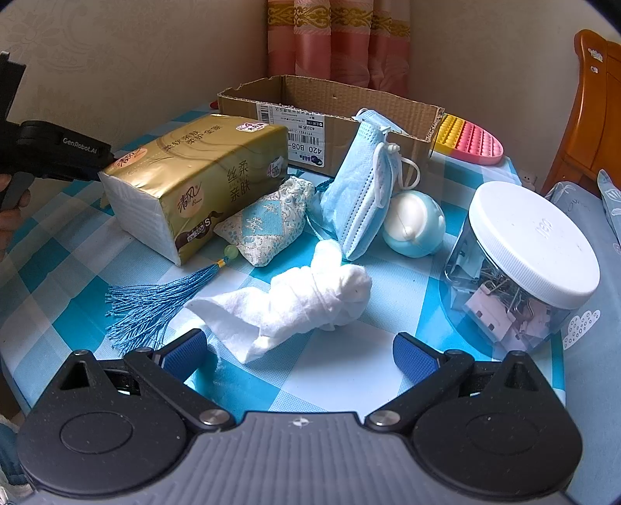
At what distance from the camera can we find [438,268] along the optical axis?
195 mm

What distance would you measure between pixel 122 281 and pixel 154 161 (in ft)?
0.29

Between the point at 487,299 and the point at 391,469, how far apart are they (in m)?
0.13

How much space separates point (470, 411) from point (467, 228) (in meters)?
0.13

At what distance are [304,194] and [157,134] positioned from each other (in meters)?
0.32

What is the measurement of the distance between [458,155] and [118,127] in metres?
0.49

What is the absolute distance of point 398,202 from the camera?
178 millimetres

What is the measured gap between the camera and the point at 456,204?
25.7cm

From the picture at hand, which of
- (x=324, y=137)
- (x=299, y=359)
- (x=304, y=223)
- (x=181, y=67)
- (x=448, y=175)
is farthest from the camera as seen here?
(x=181, y=67)

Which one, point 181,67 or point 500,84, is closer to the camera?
point 181,67

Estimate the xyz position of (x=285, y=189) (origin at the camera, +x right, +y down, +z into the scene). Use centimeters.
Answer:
(-1.4, -5.8, 21.1)

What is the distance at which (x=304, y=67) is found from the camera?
1.564ft

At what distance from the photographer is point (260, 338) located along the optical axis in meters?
0.12

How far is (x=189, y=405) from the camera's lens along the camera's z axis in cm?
6.0

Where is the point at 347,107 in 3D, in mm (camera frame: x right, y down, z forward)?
(55, -204, 328)

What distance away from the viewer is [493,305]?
0.450ft

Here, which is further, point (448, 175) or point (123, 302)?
point (448, 175)

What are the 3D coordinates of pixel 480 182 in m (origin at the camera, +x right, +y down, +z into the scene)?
(0.217, -0.104, 0.297)

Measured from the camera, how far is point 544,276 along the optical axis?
99 mm

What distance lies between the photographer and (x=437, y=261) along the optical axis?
0.655 ft

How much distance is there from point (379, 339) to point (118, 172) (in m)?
0.21

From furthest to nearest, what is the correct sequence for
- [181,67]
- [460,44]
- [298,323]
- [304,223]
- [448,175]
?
1. [460,44]
2. [181,67]
3. [448,175]
4. [304,223]
5. [298,323]
